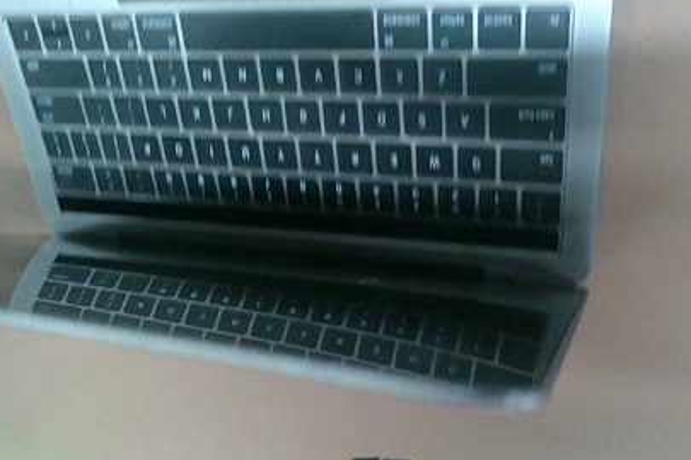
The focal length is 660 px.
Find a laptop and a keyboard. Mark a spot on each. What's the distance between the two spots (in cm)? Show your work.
Laptop: at (323, 63), depth ≈ 28.4 cm
Keyboard: at (394, 123), depth ≈ 28.7 cm
Difference in the image plane ≈ 4.0 cm
Depth difference = 28.7 - 28.4 = 0.3 cm
Straight-line distance = √(difference in the image plane² + depth difference²) = √(4.0² + 0.3²) = 4.0 cm
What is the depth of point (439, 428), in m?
0.364
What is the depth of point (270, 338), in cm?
28.4
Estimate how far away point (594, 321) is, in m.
0.310
